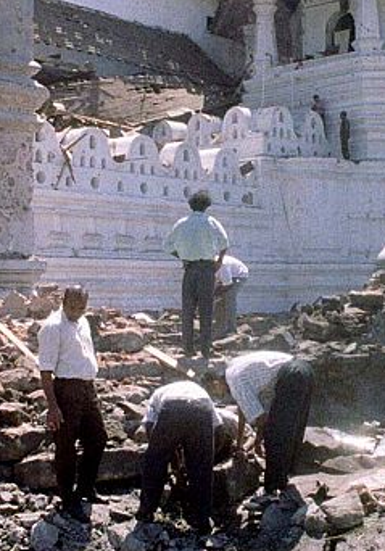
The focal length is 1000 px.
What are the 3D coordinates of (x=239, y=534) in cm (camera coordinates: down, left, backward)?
(170, -31, -647)

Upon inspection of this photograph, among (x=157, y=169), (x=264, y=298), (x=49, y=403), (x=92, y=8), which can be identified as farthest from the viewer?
(x=92, y=8)

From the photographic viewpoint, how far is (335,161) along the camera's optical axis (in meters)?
19.5

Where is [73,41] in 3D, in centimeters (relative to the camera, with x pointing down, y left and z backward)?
(-538, 275, -2378)

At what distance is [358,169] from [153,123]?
4.28 meters

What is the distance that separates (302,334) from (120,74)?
13784 millimetres

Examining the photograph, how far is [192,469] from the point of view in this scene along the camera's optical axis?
21.1ft

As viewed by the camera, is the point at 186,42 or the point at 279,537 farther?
the point at 186,42

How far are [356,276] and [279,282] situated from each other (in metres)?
2.19

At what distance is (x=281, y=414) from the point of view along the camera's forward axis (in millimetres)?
6836

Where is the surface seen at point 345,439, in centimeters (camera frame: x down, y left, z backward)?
(139, -130, -844)

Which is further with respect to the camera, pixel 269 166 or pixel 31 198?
pixel 269 166

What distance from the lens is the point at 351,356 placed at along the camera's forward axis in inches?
448

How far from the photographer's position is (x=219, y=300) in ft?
37.2

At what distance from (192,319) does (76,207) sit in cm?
387

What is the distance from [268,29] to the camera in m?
23.3

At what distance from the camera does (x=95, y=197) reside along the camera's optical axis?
43.4ft

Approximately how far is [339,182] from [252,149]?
8.40 ft

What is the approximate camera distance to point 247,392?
688 cm

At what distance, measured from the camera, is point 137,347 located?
30.7 feet

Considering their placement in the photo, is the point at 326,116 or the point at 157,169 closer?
the point at 157,169

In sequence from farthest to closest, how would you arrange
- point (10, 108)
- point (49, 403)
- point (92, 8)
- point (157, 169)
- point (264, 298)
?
point (92, 8) → point (264, 298) → point (157, 169) → point (10, 108) → point (49, 403)

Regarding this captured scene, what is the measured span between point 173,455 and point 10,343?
6.89 feet
